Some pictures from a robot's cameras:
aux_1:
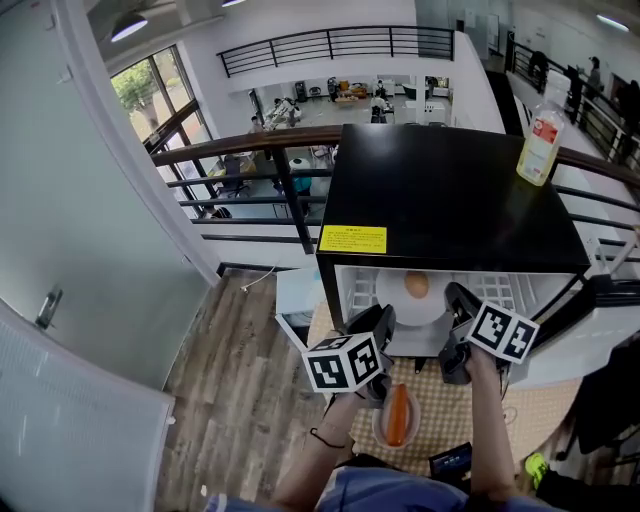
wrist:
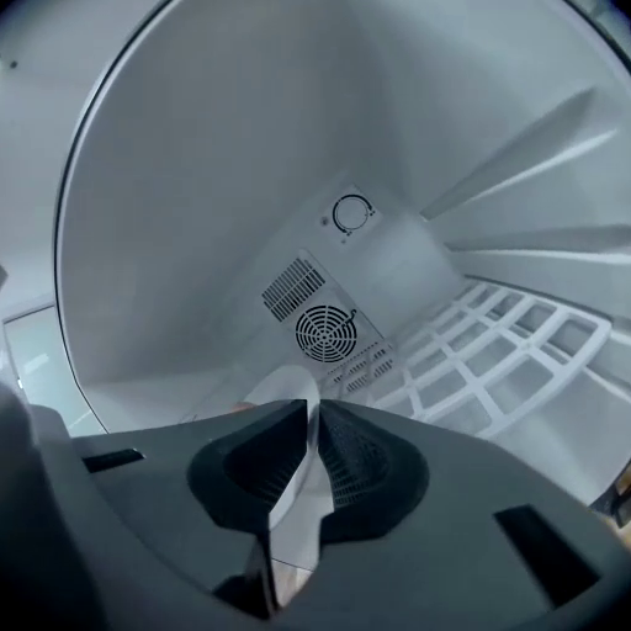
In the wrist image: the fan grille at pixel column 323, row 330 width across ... 84 millimeters.
